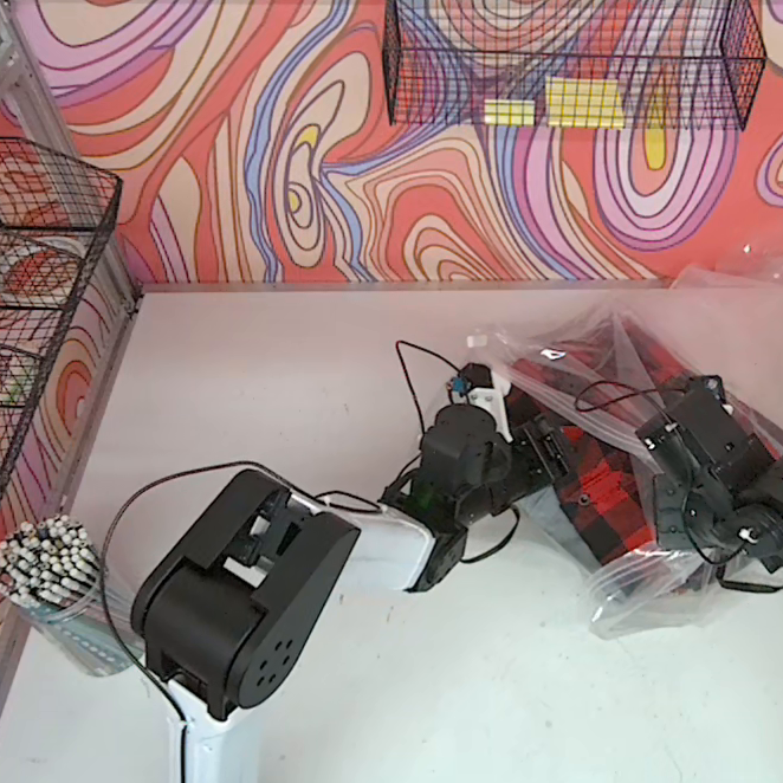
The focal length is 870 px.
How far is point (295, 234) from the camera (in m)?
1.202
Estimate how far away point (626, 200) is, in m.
1.172
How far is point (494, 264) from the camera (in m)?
1.246
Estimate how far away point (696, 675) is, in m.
0.877
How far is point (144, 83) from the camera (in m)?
1.024
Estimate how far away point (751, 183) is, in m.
1.160
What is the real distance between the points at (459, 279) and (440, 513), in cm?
54.1
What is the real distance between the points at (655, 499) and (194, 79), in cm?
73.1
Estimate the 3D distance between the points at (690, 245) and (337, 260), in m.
0.500
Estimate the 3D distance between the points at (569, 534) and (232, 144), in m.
0.640
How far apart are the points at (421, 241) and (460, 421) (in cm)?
49.3
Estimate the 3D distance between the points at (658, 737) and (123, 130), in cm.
92.9
